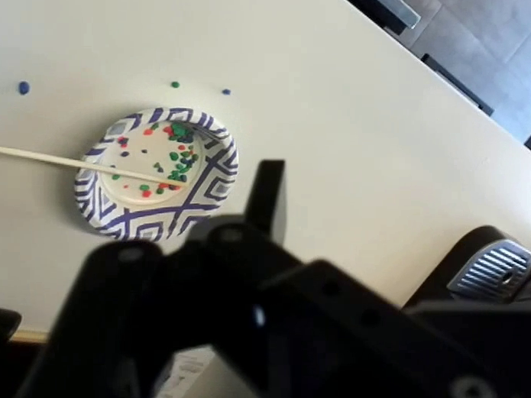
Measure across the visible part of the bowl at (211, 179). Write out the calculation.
Physical size ≈ 14.7 cm
Edges: (89, 224), (221, 124)
Size in the image = sqrt((221 - 89)^2 + (224 - 124)^2) = 166 px
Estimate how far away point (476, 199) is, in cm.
85.7
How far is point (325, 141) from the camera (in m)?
0.642
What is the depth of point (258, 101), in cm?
56.8
